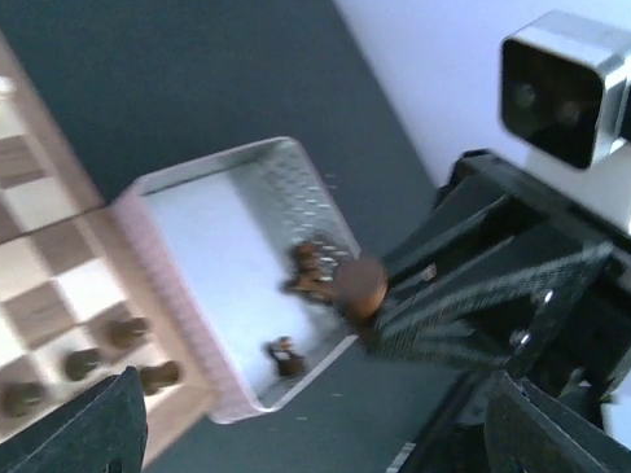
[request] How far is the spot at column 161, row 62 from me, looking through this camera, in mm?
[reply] roughly 435 mm
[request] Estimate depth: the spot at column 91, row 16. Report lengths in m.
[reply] roughly 0.40 m
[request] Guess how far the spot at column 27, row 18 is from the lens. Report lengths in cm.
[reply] roughly 36 cm
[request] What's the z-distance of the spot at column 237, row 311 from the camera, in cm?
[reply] roughly 39 cm
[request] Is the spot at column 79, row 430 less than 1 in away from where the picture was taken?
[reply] no
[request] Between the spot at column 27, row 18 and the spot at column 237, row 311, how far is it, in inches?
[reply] roughly 10 in
